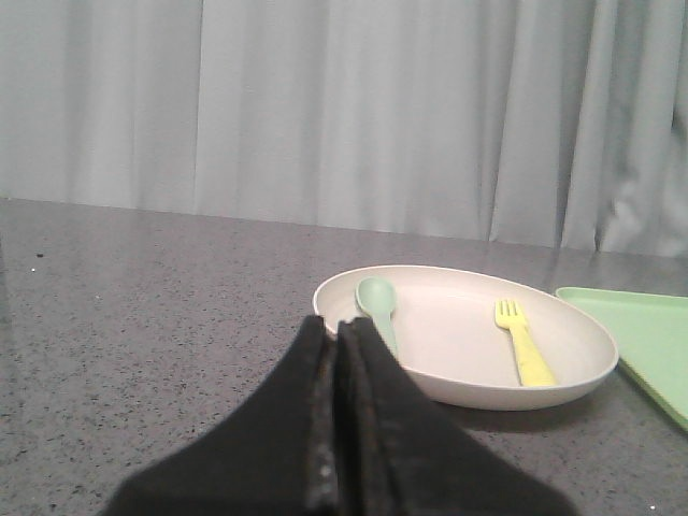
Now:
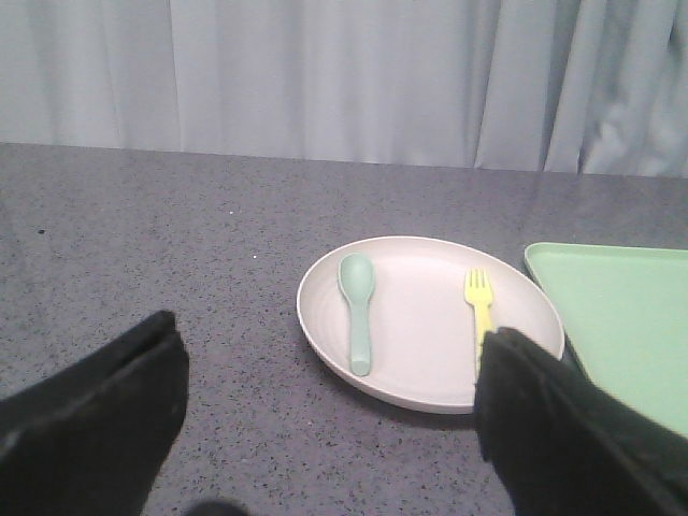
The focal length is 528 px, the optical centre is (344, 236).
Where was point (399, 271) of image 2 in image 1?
[422, 300]
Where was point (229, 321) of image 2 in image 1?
[235, 329]
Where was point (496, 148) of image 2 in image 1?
[510, 223]
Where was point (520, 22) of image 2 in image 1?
[528, 99]
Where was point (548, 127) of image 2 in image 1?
[561, 204]
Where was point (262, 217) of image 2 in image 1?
[274, 259]
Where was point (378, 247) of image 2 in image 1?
[399, 276]
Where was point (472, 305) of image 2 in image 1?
[506, 329]
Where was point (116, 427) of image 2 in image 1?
on the gripper
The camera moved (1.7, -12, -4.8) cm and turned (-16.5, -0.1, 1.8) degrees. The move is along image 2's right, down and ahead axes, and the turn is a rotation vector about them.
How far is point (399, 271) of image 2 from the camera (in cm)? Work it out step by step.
Match in image 1: (422, 300)
Lens distortion: small
With the camera's turn undone = (422, 300) rotated by (16.5, 0.1, -1.8) degrees = (423, 144)
Disparity in y = 144 − 271 = -127 px
Pixels from centre = 144 − 236 = -92 px
Depth = (focal length × move down − pixels from centre × move ahead) ÷ disparity = (528 × (-12) − (-92) × (-4.8)) ÷ (-127) = (-6336 − 441.6) ÷ (-127) = -6777.6 ÷ (-127) = 53.4 cm
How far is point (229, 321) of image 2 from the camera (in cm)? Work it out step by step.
Match in image 1: (235, 329)
Lens distortion: small
With the camera's turn undone = (235, 329) rotated by (16.5, 0.1, -1.8) degrees = (238, 179)
Disparity in y = 179 − 321 = -142 px
Pixels from centre = 179 − 236 = -57 px
Depth = (focal length × move down − pixels from centre × move ahead) ÷ disparity = (528 × (-12) − (-57) × (-4.8)) ÷ (-142) = (-6336 − 273.6) ÷ (-142) = -6609.6 ÷ (-142) = 46.5 cm
